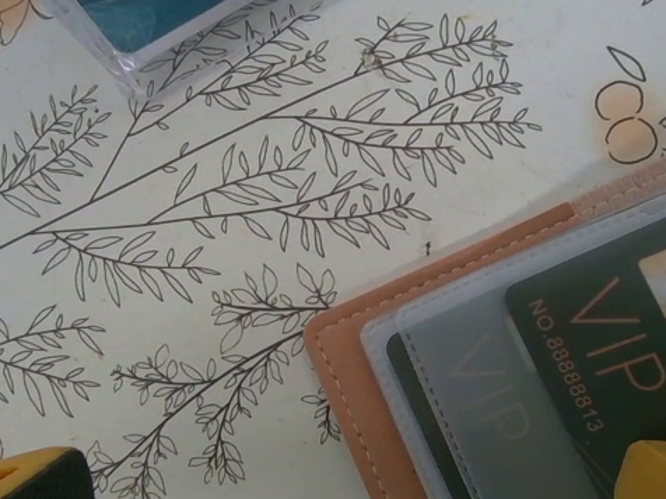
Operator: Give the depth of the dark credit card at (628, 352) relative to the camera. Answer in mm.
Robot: Depth: 91 mm.
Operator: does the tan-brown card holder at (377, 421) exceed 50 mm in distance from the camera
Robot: Yes
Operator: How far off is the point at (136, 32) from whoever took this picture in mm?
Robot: 108 mm, roughly.
